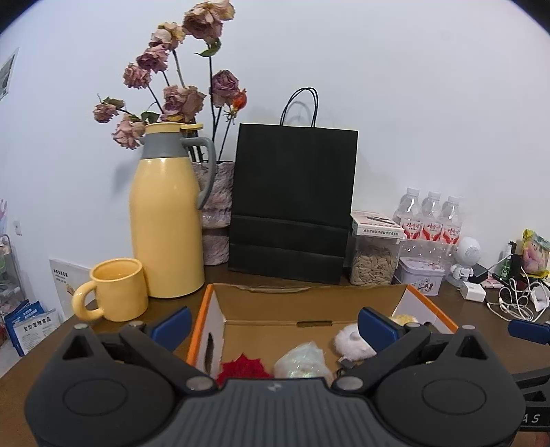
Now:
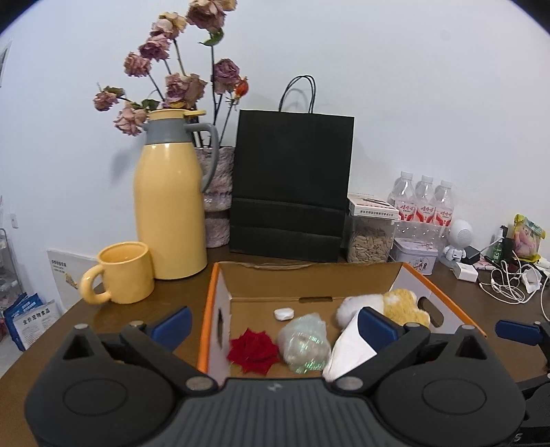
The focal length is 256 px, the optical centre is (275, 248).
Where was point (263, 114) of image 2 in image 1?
[264, 128]
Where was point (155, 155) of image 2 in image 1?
[151, 170]
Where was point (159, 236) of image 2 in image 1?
[153, 254]
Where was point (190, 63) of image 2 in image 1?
[189, 75]
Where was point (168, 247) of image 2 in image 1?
[163, 265]
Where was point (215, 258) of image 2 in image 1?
[212, 277]
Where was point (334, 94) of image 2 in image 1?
[337, 106]
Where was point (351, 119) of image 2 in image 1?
[355, 133]
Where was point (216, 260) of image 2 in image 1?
[211, 280]
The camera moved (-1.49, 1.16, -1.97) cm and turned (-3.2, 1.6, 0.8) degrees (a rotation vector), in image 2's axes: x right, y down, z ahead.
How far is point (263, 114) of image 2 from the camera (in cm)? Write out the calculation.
In image 1: (264, 128)
Lens distortion: too large to triangulate
Depth ≈ 49.2 cm
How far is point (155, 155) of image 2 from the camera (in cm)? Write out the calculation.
In image 1: (151, 170)
Lens distortion: too large to triangulate
Depth ≈ 38.2 cm
